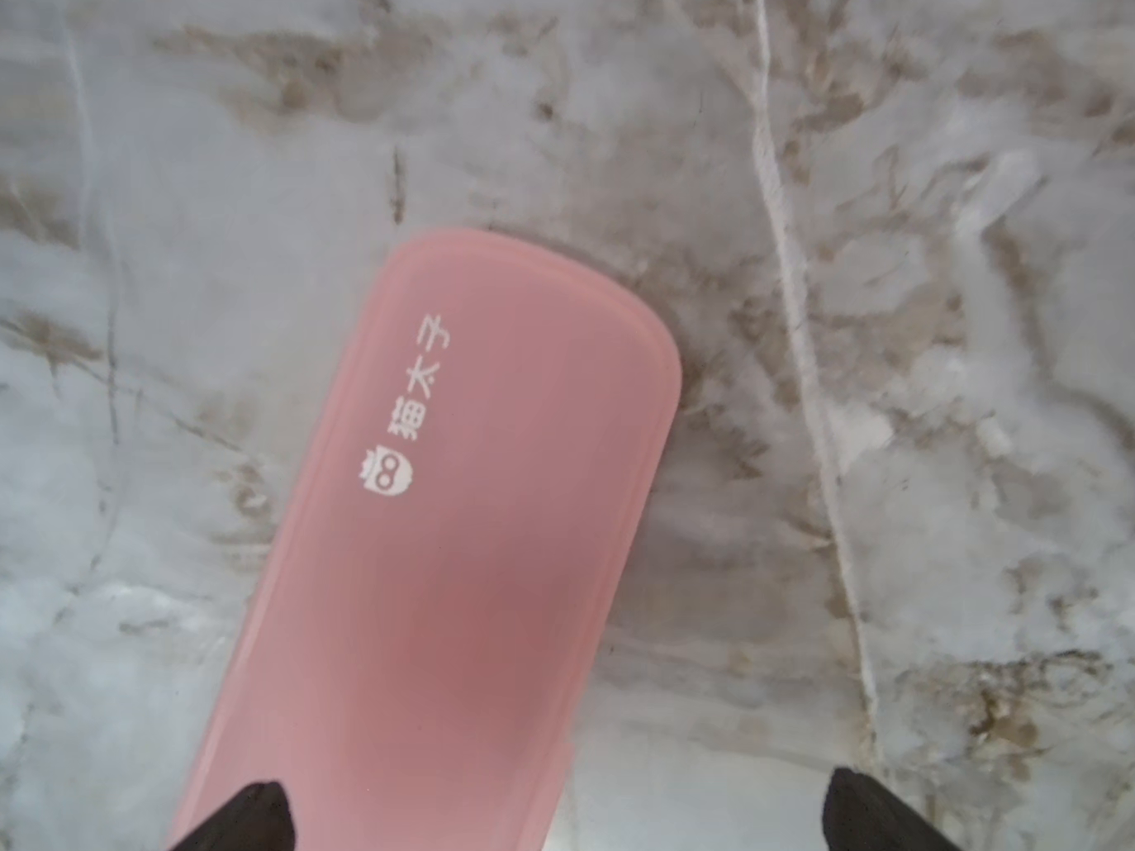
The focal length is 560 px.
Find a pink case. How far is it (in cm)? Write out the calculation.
Pixel: (433, 597)
Edges: (269, 558), (587, 671)
Size in the image = sqrt((587 - 269)^2 + (671 - 558)^2) = 337 px
Real size: about 8.4 cm
Distance = focal length * real size / size in the image = 560 * 8.4 / 337 = 14.0 cm
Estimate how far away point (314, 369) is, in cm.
14.0
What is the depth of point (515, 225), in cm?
14.3
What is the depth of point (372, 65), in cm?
14.2
